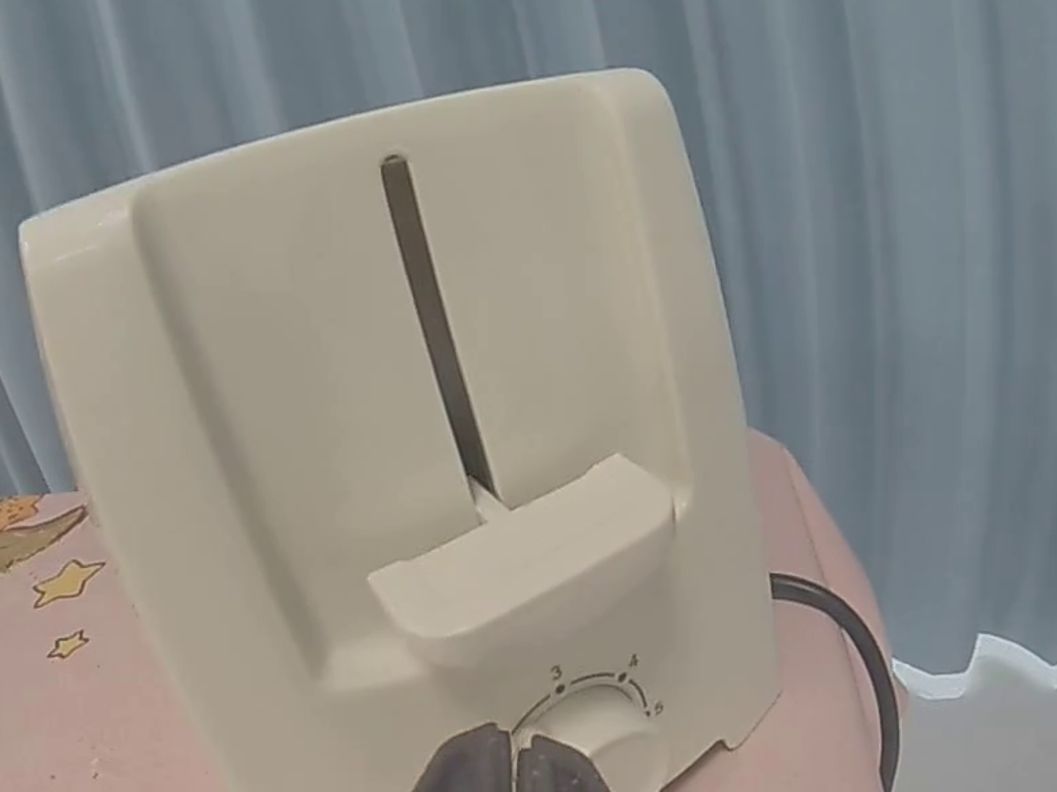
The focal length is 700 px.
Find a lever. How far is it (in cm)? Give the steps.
Pixel: (524, 570)
Edge pixels: (401, 633), (673, 505)
Size in pixels = √((673 − 401)² + (633 − 505)²) = 301 px
Real size ≈ 4.8 cm
Depth = focal length × real size ÷ size in pixels = 700 × 4.8 ÷ 301 = 11.2 cm
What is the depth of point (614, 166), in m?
0.116
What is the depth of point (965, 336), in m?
0.773
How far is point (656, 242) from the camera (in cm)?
12.1
